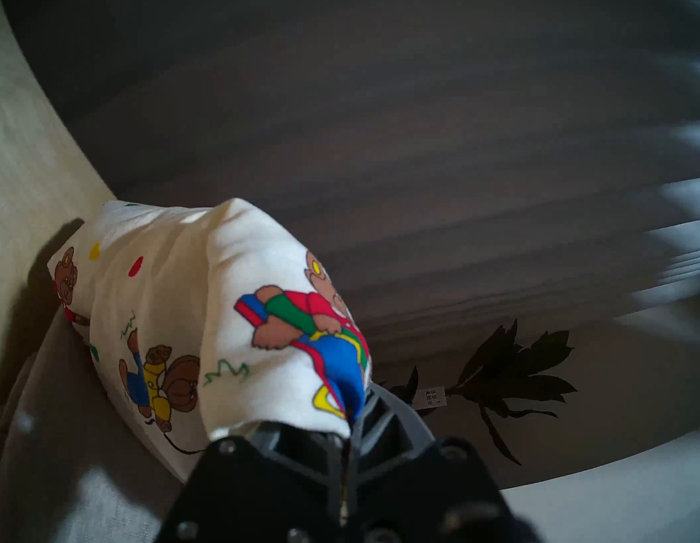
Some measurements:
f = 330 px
Say which is nearer to the lens: the spot at pixel (367, 102) or the spot at pixel (254, 364).
The spot at pixel (254, 364) is the nearer one.
Based on this photo, what's the distance between the spot at pixel (254, 364) and the spot at pixel (126, 188)?
Looks like 88.5 cm.
Tell me how far into the scene the spot at pixel (537, 261) sits, measured from the camera.
105.1 cm, roughly.
distance from camera to the spot at pixel (207, 349)?
Maybe 9.8 cm.
Which lies at a shorter distance from the camera: the spot at pixel (126, 188) or the spot at pixel (61, 82)?
Closer: the spot at pixel (61, 82)
distance from camera to the spot at pixel (631, 55)?
Somewhere near 58.1 cm.
